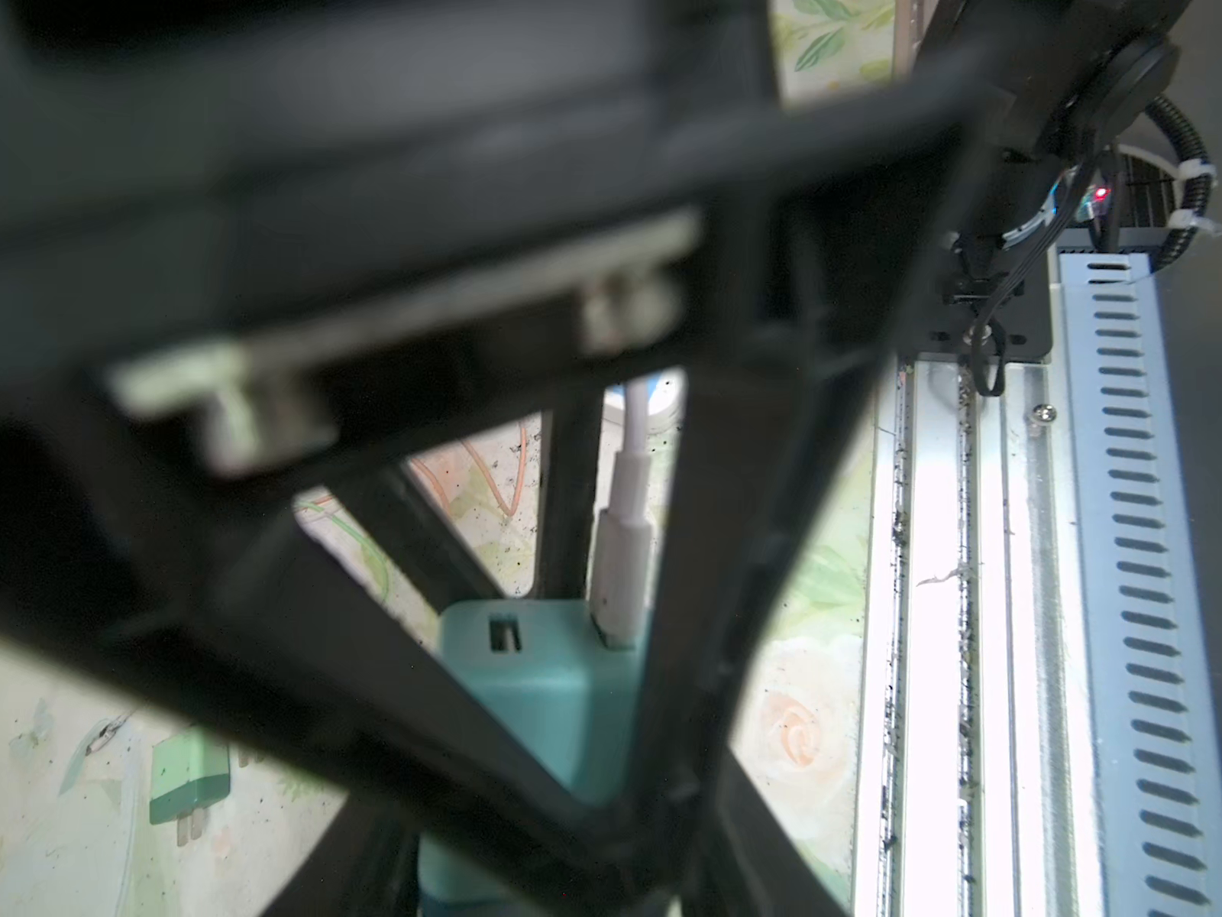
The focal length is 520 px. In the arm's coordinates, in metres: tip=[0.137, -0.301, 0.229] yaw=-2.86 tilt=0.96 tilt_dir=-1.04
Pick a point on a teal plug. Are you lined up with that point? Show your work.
Teal plug: pixel (552, 690)
Spot straight below the gripper: (679, 718)
Error right in the picture ≈ 0.008 m (measured parallel to the ground, though from here the point appears left of the landing spot)
Error up in the picture ≈ 0.007 m
Picture right, in the arm's axes = (cos(yaw), sin(yaw)) = (cos(-2.86), sin(-2.86)) = (-0.961, -0.278)
Picture up, in the arm's axes = (-sin(yaw), cos(yaw)) = (0.278, -0.961)
Move = error right × picture right + error up × picture up = 0.008 × (-0.961, -0.278) + 0.007 × (0.278, -0.961) = (-0.006, -0.009) m
Goal = tip + move = (0.137, -0.301) + (-0.006, -0.009) = (0.131, -0.310) m
Length of the move = √((-0.006)² + (-0.009)²) = 0.011 m
Lined up (within 0.02 m)? 0.011 < 0.02, so yes
